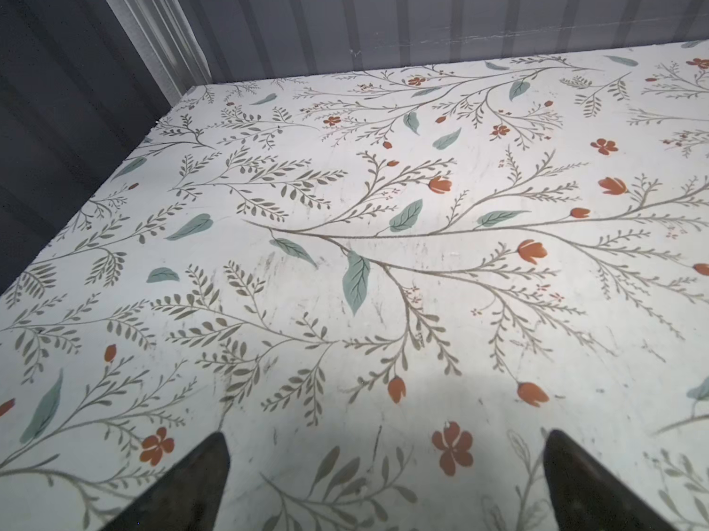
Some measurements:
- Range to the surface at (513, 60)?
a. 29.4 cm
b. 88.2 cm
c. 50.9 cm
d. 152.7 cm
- a
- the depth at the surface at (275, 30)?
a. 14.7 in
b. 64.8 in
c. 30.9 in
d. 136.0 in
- a
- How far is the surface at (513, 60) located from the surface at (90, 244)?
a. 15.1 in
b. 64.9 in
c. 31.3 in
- a
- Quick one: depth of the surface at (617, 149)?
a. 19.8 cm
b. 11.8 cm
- a
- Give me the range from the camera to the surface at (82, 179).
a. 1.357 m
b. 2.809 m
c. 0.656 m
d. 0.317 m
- d
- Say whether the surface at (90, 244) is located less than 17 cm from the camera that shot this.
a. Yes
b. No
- b
